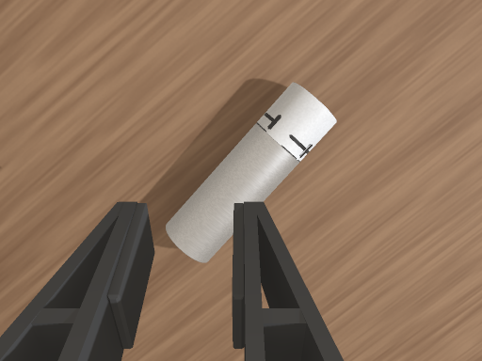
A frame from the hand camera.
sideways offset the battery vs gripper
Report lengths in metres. right: 0.013m
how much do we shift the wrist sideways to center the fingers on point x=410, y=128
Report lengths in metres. right: 0.077m
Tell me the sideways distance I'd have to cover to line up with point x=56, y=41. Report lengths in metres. left: 0.053m
